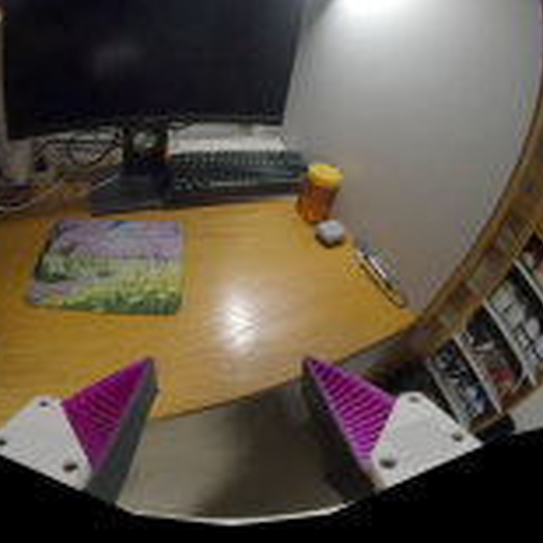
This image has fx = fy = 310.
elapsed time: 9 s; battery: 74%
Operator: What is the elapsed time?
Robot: The elapsed time is 9 s.
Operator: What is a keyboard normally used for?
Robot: It is used for typing text and commands into a computer.
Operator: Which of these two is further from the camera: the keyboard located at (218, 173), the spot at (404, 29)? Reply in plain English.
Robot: Checking the keyboard located at (218, 173) against the spot at (404, 29), the farther from the camera turns out to be the keyboard located at (218, 173).
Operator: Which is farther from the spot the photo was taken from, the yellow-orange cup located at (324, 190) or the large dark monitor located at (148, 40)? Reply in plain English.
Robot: Between the yellow-orange cup located at (324, 190) and the large dark monitor located at (148, 40), the greater distance from the camera belongs to the yellow-orange cup.
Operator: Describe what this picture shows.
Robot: A gripper with two purple-lined fingers faces a wooden desk holding a dark monitor, a black keyboard, a flowery mat, an orange container with a yellow lid and a few small items.
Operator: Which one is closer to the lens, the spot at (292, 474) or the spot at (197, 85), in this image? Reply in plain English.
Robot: Of the spot at (292, 474) and the spot at (197, 85), the shallower in depth is the spot at (197, 85).
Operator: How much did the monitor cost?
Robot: Can't tell from the photo.
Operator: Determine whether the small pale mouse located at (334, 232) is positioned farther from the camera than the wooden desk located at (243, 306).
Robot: yes
